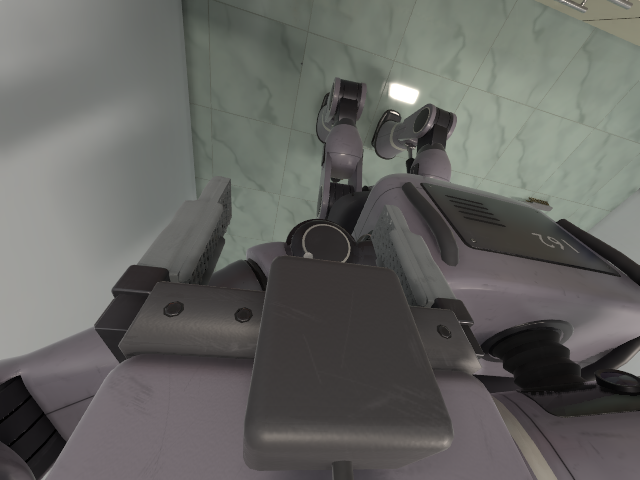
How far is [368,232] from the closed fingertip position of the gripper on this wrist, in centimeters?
22.9

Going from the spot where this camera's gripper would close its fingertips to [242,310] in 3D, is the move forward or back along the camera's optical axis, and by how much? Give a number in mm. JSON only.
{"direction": "back", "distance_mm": 90}

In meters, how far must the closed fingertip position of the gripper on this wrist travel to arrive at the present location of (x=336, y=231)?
0.135

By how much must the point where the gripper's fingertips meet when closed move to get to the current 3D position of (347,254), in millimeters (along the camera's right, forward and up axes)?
(39, 120, -36)

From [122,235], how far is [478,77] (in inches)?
62.65

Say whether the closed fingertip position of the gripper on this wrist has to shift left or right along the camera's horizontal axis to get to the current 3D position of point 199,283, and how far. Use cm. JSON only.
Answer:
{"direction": "left", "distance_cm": 4.6}

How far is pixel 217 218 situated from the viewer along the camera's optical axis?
0.373 ft

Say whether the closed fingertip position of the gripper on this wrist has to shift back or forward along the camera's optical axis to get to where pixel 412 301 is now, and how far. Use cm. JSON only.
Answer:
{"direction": "back", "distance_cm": 4.8}

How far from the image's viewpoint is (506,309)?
0.242 metres

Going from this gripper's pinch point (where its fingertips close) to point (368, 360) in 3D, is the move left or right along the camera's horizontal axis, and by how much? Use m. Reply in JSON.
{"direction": "right", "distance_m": 0.016}

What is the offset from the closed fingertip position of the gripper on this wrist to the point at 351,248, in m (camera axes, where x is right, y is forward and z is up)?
(0.045, 0.129, -0.029)

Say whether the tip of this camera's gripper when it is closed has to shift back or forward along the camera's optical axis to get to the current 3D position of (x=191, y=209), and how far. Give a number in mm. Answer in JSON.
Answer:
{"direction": "back", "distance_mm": 47}

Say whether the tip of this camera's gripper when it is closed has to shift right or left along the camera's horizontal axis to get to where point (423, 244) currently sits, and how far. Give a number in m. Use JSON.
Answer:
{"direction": "right", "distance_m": 0.062}

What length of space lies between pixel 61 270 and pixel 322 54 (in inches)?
45.92

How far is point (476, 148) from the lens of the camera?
4.322 feet

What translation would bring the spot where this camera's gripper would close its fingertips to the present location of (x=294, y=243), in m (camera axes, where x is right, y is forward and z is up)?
(-0.021, 0.116, -0.023)

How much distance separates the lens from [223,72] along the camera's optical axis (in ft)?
3.486

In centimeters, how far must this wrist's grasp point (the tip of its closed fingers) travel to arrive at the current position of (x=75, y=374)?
19.9

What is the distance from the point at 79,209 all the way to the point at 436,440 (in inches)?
33.97

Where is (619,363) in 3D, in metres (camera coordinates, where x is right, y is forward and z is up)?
(0.375, 0.303, -0.155)
